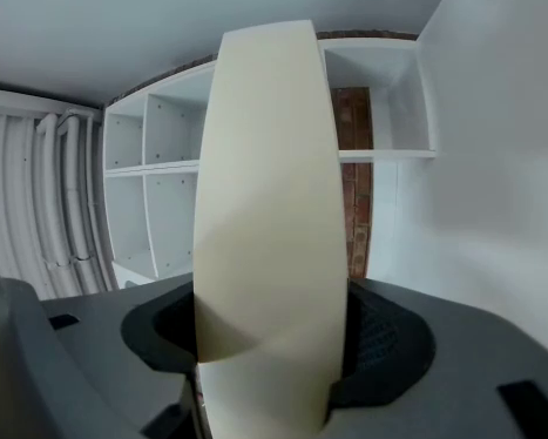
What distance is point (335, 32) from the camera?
50.3 centimetres

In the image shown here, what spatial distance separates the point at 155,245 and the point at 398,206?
0.87 m

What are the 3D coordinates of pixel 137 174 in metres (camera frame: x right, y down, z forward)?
(-0.491, -0.146, 0.530)

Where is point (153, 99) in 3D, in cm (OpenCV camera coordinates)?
(-44.2, -41.6, 47.0)

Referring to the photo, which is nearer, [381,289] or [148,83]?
[381,289]

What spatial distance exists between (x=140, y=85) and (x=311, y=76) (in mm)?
1430

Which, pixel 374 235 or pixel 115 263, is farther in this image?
pixel 115 263

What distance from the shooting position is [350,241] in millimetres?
714

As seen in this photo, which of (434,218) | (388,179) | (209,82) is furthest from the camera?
(388,179)

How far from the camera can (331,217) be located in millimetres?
69

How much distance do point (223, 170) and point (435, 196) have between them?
46.6cm

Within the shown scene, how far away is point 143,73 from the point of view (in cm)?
70.3

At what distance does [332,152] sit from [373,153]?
349 millimetres

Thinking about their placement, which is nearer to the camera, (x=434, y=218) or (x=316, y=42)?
(x=316, y=42)

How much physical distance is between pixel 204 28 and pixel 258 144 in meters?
0.94

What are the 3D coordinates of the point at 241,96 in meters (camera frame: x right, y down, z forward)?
(-0.017, -0.063, 0.078)

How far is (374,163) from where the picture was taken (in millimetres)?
548

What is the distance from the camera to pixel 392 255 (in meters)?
0.57

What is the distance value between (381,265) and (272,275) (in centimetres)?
69.9

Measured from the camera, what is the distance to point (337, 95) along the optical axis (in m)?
0.58

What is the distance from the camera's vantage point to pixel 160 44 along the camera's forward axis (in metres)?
0.51

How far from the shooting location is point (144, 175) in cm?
52.3

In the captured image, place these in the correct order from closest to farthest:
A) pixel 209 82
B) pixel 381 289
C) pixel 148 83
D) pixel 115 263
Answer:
pixel 381 289
pixel 209 82
pixel 115 263
pixel 148 83
